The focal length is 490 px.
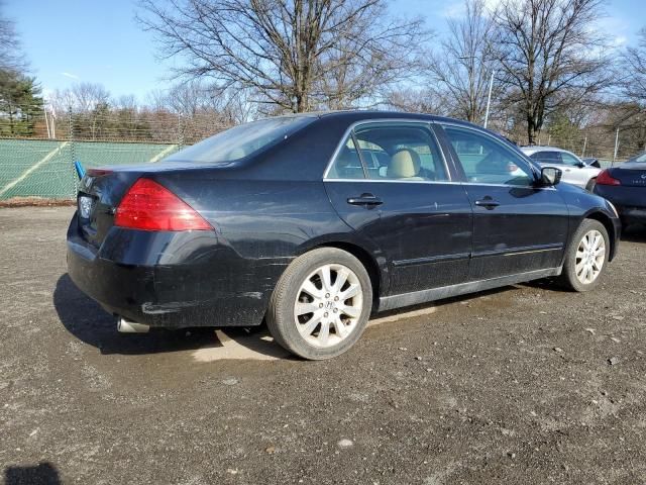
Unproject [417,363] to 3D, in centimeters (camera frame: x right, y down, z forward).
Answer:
(60, 76, 310)

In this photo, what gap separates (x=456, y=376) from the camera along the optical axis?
2918mm

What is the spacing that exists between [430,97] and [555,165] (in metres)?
18.1

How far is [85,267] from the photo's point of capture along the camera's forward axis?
2875 mm

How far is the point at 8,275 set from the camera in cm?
507

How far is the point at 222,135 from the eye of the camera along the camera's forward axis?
3752mm

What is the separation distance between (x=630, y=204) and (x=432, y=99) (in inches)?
1014

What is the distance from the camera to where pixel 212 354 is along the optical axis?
3.21 metres

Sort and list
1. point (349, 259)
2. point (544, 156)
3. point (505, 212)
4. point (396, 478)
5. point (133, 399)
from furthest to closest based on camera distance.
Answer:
point (544, 156), point (505, 212), point (349, 259), point (133, 399), point (396, 478)

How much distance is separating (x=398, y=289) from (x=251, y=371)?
1.14 metres

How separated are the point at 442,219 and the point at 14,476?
2.80 metres

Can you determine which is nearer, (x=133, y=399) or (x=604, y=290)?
(x=133, y=399)

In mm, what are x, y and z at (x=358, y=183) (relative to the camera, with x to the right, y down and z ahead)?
(230, -379, 3146)

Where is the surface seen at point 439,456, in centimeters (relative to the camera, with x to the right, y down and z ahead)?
(51, 94, 215)

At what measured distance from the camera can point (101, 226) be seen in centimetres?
281

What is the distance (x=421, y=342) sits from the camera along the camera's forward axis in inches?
135

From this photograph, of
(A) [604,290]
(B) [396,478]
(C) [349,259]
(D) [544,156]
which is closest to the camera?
(B) [396,478]

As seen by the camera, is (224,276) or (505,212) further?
(505,212)

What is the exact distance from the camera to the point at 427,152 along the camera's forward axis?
3.62m

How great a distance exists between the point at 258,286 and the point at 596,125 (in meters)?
39.4

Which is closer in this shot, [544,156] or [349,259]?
[349,259]

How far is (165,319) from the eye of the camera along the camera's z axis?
2.62 m

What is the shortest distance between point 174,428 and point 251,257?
0.95m
